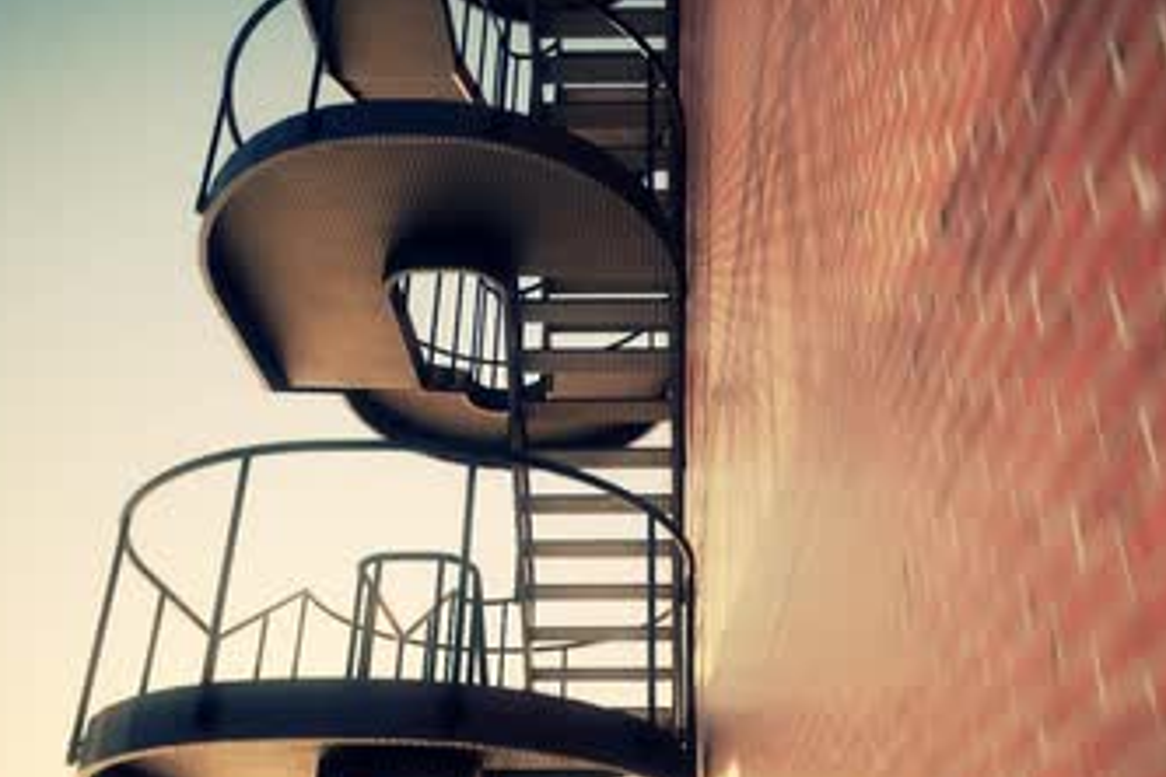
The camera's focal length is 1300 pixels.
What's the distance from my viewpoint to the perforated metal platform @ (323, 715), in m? 4.60 meters.
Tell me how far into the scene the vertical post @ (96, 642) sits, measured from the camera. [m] 4.94 meters.
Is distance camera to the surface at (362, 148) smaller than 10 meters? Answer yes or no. Yes.
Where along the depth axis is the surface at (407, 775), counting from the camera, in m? 5.24 meters.
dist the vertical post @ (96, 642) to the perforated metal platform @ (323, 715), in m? 1.03 meters.
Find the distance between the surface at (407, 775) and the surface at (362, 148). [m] 2.55 meters.
